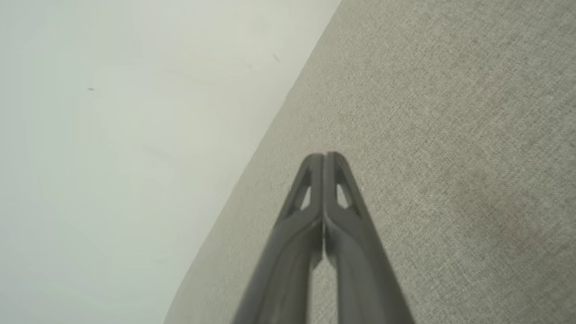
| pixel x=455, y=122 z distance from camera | 175mm |
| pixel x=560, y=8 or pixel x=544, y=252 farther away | Pixel x=560, y=8 |
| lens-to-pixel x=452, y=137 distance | 174mm |
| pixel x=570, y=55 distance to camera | 131mm |
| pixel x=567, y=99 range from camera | 127mm |
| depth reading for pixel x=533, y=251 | 123mm |
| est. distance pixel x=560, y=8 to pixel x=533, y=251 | 110mm |
